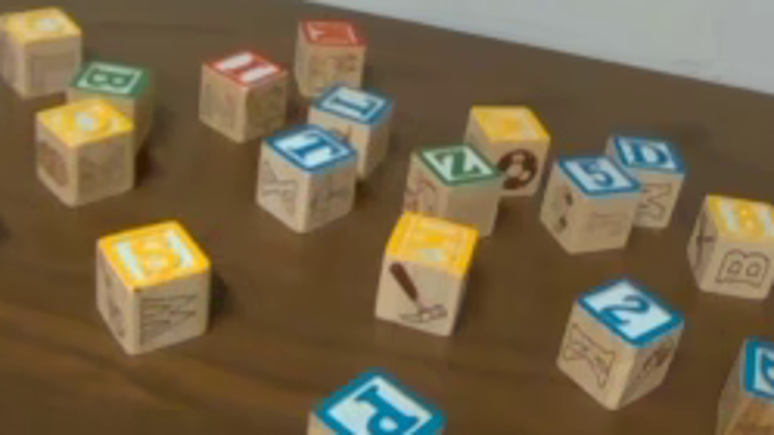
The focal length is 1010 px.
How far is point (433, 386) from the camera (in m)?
0.36
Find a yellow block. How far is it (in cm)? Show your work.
Pixel: (150, 253)
Opposite edges: (112, 265), (196, 244)
Apparent span = sqrt((196 - 112)^2 + (265 - 244)^2) = 87 px
Physical span ≈ 2.9 cm
Distance from the camera = focal length * physical span / apparent span = 1010 * 2.9 / 87 = 33.7 cm
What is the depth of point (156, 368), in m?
0.34
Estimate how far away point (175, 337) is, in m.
0.35
